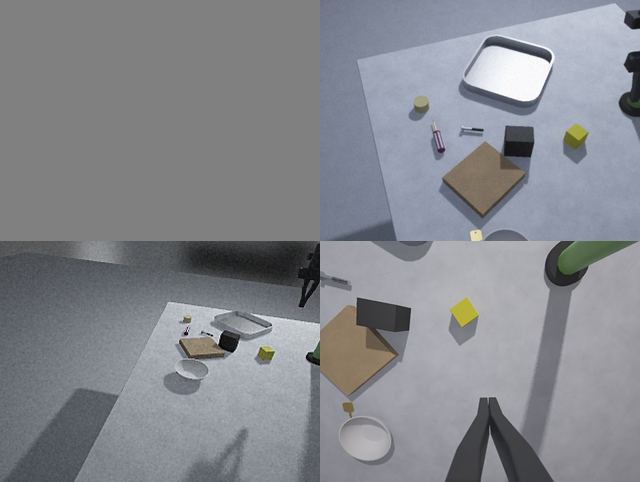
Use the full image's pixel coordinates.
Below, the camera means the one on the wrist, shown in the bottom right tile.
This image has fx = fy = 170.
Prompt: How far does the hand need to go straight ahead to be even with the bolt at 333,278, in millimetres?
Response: 251

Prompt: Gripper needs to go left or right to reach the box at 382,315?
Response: left

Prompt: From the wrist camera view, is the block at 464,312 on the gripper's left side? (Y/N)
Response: Y

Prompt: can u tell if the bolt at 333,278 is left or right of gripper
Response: left

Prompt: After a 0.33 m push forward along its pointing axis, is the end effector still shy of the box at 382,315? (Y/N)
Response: N

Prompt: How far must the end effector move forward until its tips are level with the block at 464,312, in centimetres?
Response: 23

